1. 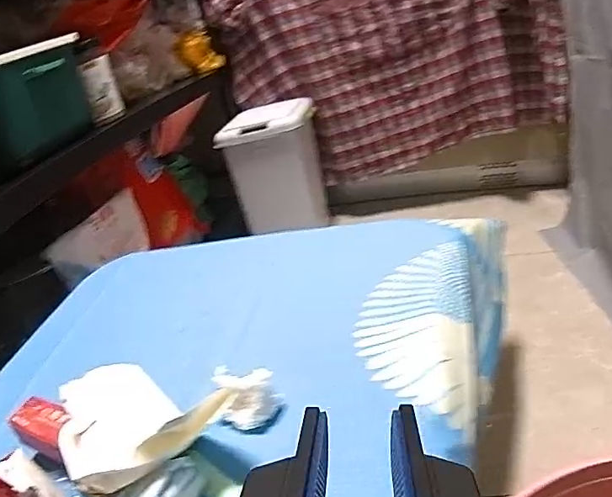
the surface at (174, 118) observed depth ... 105cm
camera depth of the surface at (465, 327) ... 39cm
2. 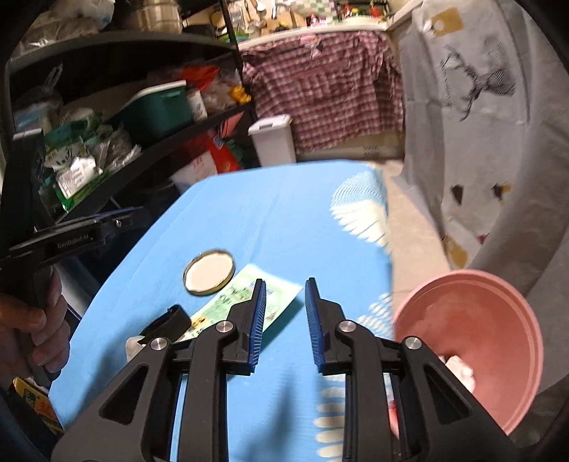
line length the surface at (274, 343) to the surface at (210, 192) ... 41cm
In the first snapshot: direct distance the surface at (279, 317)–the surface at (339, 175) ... 89cm
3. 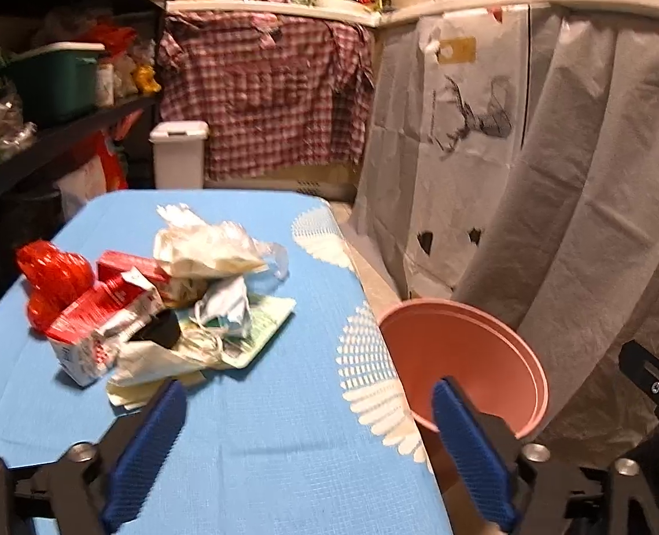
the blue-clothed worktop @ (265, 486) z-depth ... 22cm
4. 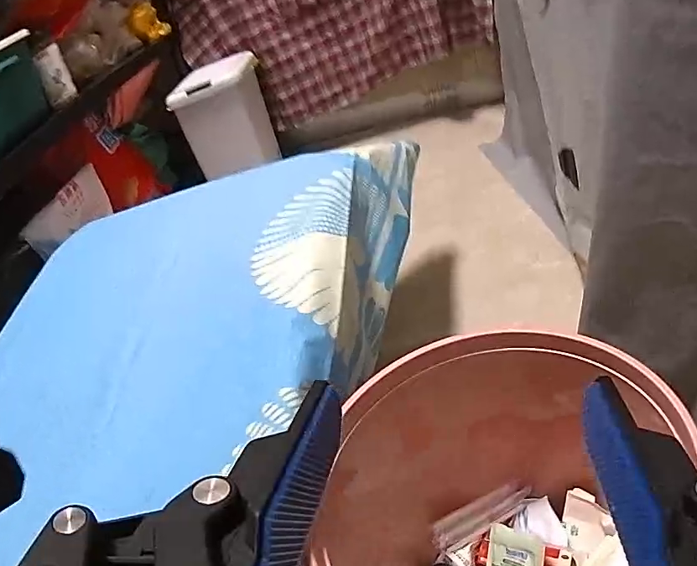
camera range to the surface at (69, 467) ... 35cm
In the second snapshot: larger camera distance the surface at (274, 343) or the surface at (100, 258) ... the surface at (100, 258)
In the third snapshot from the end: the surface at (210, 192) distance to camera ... 51cm
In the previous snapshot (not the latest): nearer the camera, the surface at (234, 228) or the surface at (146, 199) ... the surface at (234, 228)
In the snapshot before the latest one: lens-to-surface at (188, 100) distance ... 117cm
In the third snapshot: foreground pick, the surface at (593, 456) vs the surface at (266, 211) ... the surface at (593, 456)
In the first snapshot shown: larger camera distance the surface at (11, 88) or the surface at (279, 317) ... the surface at (11, 88)
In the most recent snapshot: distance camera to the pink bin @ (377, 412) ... 37cm
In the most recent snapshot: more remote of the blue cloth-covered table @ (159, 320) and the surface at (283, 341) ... the blue cloth-covered table @ (159, 320)
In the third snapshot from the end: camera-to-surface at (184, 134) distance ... 57cm
